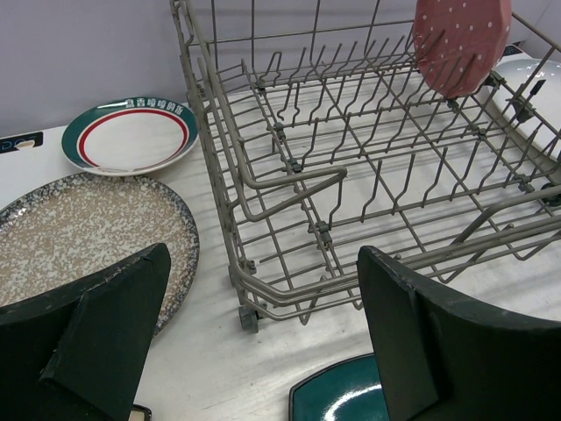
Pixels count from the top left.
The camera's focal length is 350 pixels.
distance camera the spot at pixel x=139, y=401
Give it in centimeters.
33.8 cm.
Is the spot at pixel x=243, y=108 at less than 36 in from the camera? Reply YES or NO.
YES.
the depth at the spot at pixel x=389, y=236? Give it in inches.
17.9 in.
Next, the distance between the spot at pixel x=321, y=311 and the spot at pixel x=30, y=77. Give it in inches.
20.6 in.
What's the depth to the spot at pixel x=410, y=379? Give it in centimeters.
9.0 cm.
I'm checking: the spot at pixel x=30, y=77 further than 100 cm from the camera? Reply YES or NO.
NO.
